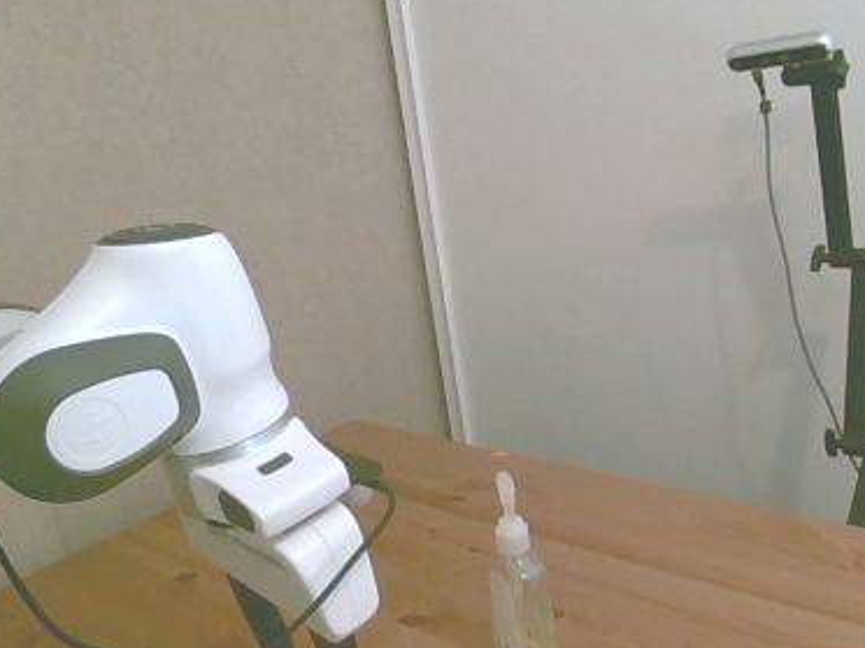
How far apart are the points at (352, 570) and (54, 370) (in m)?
0.20
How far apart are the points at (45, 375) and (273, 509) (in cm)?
14.3
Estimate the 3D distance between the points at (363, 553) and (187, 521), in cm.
18.7
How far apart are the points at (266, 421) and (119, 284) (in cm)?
12.0
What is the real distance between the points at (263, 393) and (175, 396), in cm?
6.8
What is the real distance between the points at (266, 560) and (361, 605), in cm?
7.3
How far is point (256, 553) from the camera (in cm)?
59.4
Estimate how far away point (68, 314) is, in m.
0.50
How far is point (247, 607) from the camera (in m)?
0.67
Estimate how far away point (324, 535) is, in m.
0.54
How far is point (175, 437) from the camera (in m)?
0.52
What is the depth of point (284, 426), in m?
0.58
